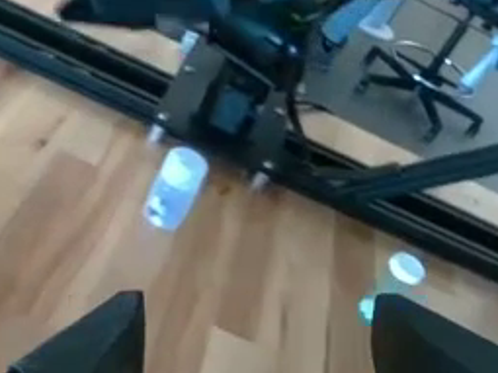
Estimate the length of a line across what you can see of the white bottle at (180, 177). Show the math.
Physical size ≈ 6.9 cm
Edge pixels: (156, 226), (194, 151)
Apparent size = √((194 - 156)² + (226 - 151)²) = 84 px
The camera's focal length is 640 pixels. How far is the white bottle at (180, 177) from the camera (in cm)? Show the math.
Depth = focal length · physical size / apparent size = 640 · 6.9 / 84 = 52.6 cm
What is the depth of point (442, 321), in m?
0.09
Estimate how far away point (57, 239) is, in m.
0.46
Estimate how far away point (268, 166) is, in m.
0.59
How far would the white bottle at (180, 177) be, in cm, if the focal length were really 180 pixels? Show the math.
Depth = focal length · physical size / apparent size = 180 · 6.9 / 84 = 14.8 cm
